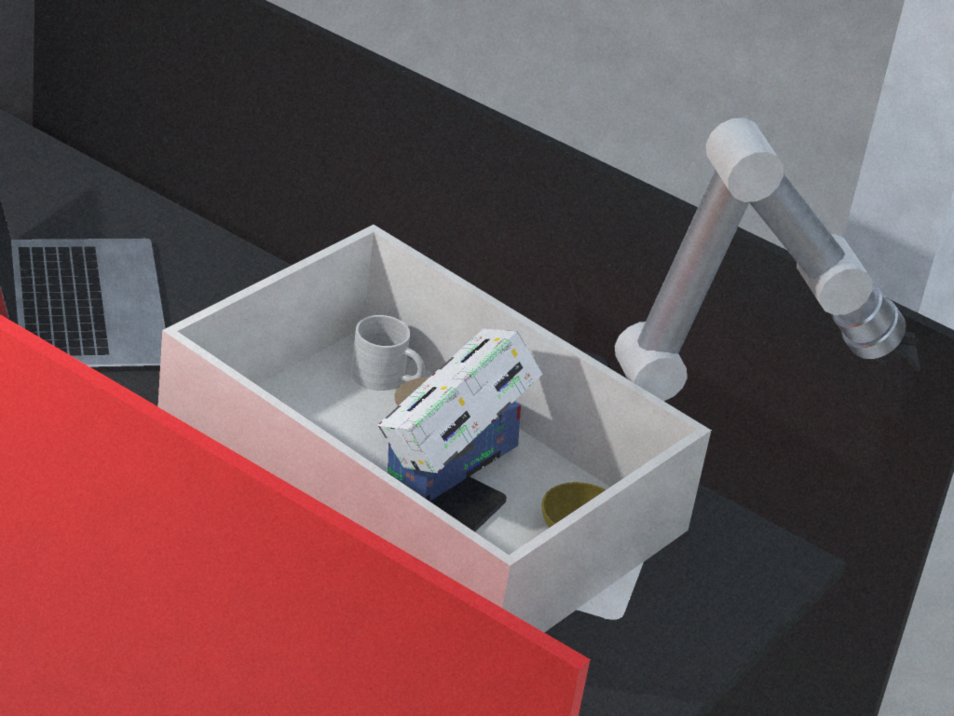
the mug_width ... 9 cm
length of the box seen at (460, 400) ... 22 cm
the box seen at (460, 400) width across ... 10 cm
